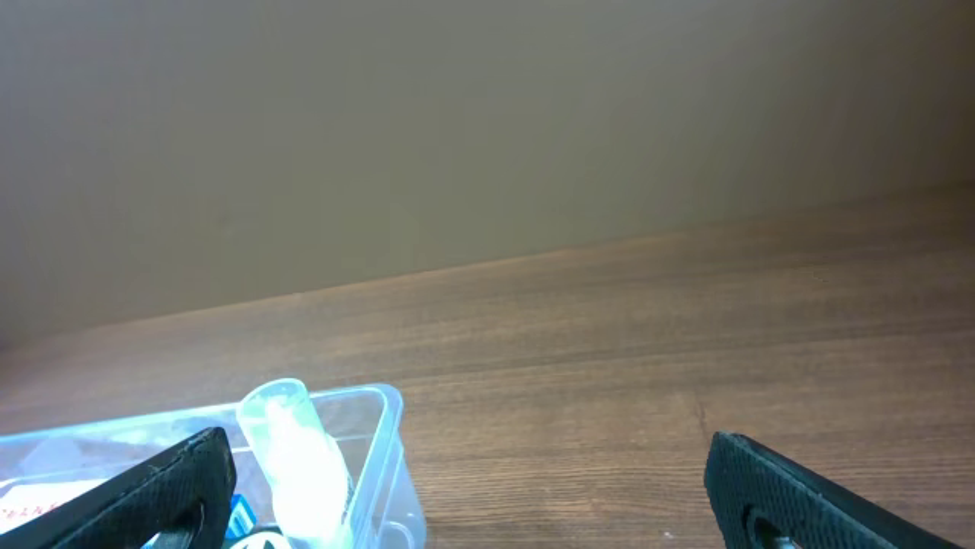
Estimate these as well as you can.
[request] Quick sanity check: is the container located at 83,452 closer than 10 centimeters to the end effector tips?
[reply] no
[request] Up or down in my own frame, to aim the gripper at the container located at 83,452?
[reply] down
